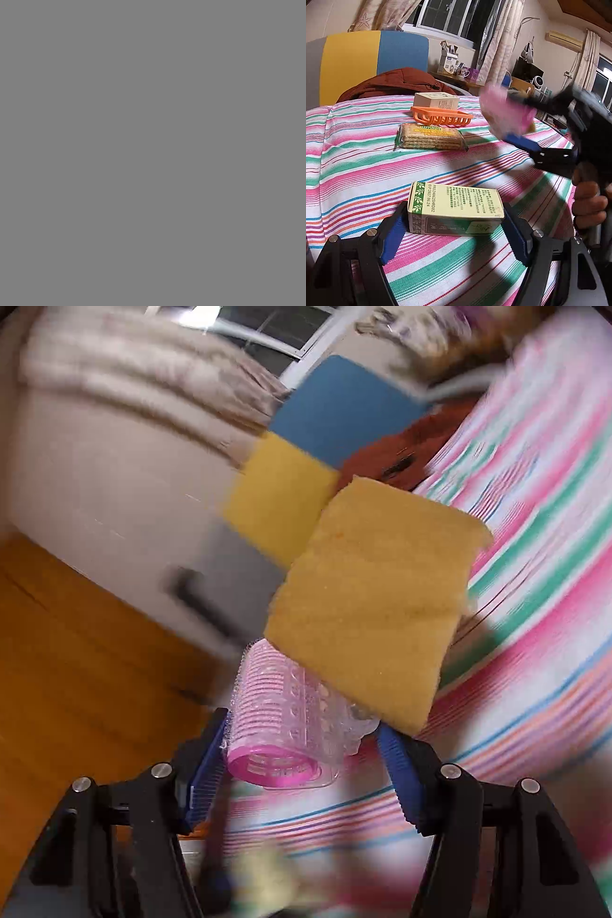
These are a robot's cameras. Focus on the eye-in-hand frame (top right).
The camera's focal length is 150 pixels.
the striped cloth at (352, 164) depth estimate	13.4 cm
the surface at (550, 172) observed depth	17.8 cm
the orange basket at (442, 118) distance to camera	25.8 cm
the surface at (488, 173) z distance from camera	18.9 cm
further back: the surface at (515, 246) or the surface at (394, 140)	the surface at (394, 140)
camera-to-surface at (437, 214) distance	8.7 cm
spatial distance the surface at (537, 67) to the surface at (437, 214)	324.6 cm
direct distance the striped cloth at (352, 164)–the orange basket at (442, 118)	17.3 cm
